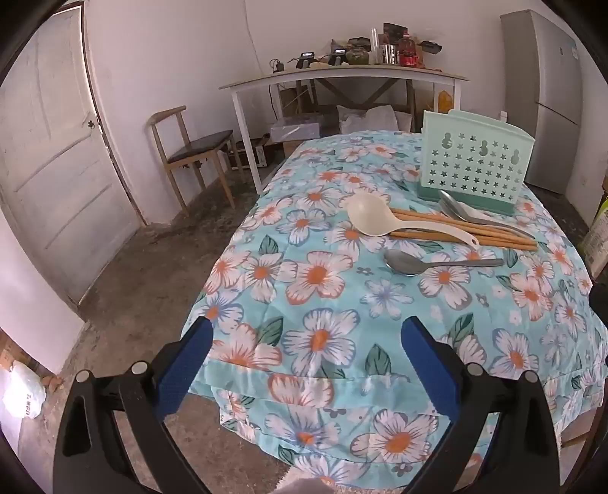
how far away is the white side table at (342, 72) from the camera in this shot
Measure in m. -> 0.783 metres
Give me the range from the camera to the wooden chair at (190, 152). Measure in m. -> 1.140 metres
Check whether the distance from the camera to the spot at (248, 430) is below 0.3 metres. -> yes
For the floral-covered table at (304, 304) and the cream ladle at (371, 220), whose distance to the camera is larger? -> the cream ladle
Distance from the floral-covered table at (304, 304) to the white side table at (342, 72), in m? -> 1.037 metres
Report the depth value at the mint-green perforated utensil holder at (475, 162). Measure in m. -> 0.250 metres
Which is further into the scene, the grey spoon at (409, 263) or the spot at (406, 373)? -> the grey spoon at (409, 263)
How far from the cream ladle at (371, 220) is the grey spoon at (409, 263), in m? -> 0.072 metres
